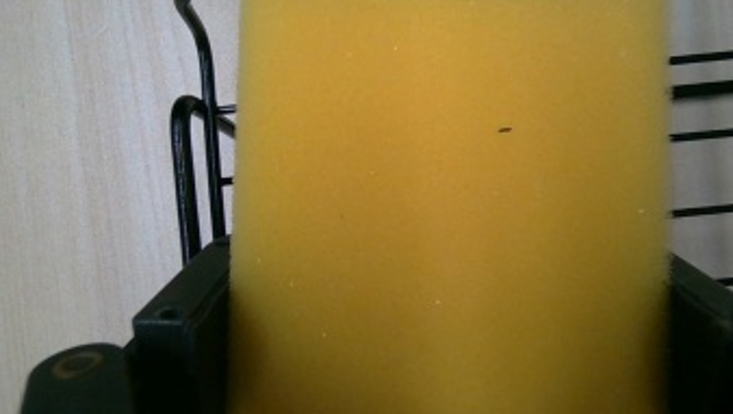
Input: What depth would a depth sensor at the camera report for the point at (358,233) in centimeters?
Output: 6.2 cm
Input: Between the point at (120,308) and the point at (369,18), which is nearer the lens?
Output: The point at (369,18)
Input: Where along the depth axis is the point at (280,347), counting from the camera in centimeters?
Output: 6.3 cm
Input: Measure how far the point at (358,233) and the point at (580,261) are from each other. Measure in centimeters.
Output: 3.0 cm
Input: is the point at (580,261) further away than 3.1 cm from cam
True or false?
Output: True
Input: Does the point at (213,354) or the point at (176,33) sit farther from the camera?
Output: The point at (176,33)
